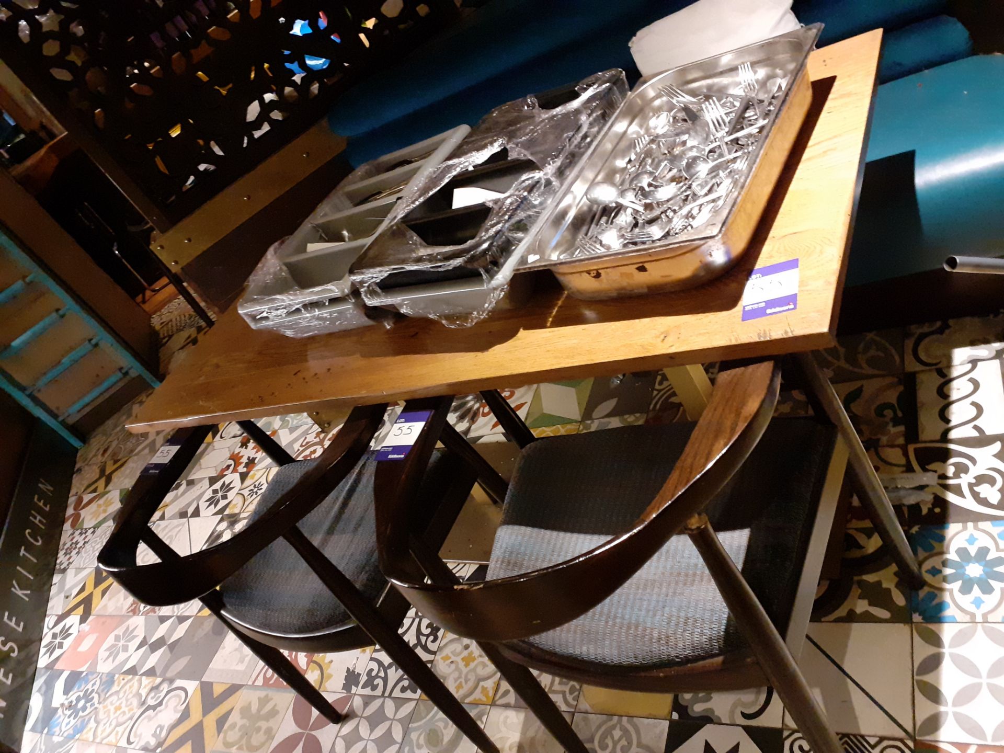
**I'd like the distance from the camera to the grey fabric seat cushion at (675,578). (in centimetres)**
Maybe 114.1 cm.

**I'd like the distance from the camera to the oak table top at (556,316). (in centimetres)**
Maybe 121.2 cm.

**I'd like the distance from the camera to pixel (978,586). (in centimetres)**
Maybe 138.1 cm.

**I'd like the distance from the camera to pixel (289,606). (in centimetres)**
Maybe 146.7 cm.

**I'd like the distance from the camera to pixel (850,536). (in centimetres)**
Maybe 154.6 cm.

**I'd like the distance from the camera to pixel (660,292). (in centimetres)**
Maybe 113.3 cm.

